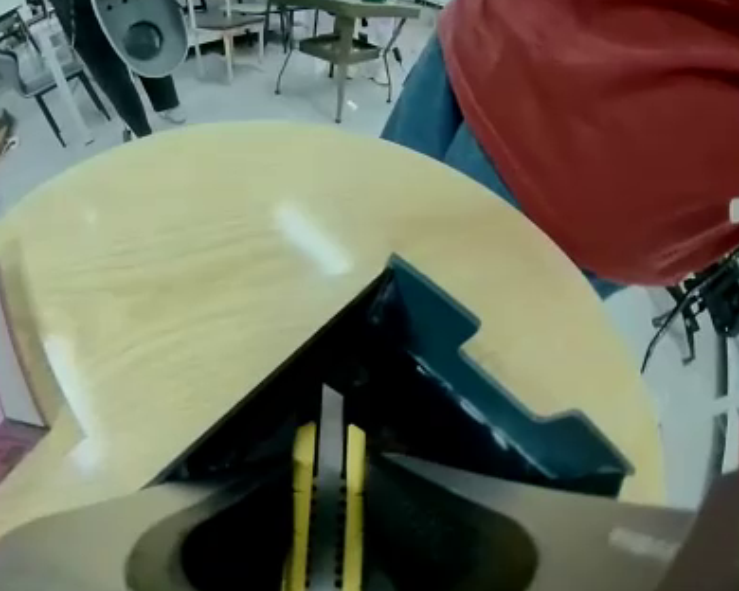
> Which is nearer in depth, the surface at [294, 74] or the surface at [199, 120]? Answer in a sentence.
Between the surface at [199, 120] and the surface at [294, 74], the nearer to the camera turns out to be the surface at [199, 120].
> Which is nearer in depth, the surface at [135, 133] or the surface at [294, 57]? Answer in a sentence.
Between the surface at [294, 57] and the surface at [135, 133], the nearer to the camera turns out to be the surface at [135, 133].
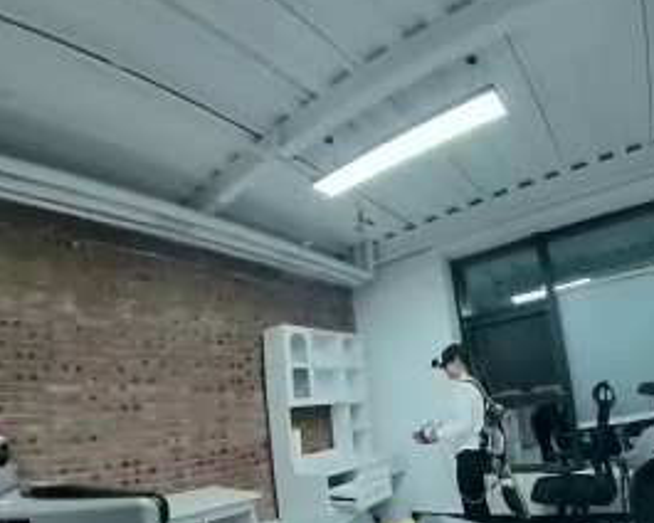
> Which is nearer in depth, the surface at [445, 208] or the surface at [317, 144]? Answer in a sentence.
Between the surface at [317, 144] and the surface at [445, 208], the nearer to the camera turns out to be the surface at [317, 144].
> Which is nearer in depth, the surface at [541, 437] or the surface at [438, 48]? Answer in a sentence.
Between the surface at [438, 48] and the surface at [541, 437], the nearer to the camera turns out to be the surface at [438, 48].
